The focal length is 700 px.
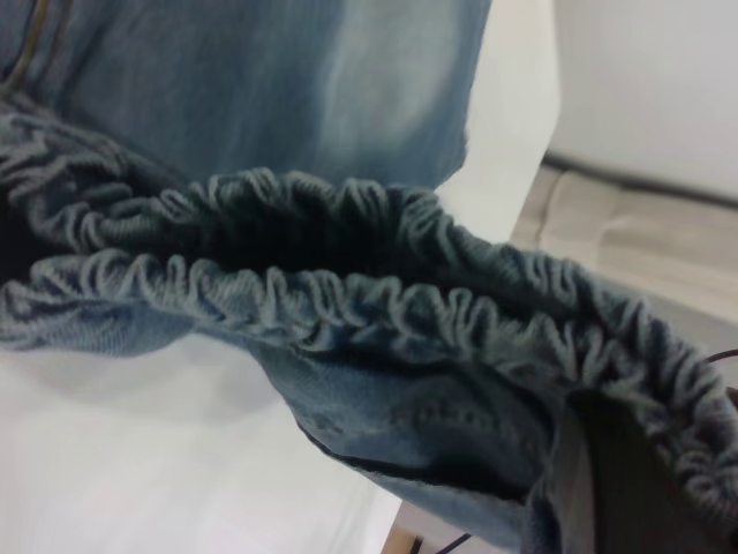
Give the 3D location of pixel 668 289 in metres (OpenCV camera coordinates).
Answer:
(0.494, 0.006, 1.207)

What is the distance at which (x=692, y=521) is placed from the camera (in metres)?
0.091

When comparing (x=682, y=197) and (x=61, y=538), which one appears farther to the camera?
(x=682, y=197)

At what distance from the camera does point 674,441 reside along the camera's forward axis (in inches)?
4.30

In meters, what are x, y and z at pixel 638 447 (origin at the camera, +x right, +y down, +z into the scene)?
(0.039, 0.024, 0.106)

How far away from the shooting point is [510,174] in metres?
0.782

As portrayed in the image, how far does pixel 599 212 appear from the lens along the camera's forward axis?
125.8 centimetres

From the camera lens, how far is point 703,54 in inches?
31.93

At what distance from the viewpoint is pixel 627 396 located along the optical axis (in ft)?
0.361

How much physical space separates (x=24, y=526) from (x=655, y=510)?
26.8 cm

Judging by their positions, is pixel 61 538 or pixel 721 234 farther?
pixel 721 234

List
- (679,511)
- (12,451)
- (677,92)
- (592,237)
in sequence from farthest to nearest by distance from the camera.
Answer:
(592,237) → (677,92) → (12,451) → (679,511)

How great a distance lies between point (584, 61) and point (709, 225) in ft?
1.404

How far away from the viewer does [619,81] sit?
3.066ft

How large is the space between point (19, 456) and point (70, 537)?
0.207 ft

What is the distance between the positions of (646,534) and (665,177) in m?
1.188

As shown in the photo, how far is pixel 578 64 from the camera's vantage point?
3.058 ft
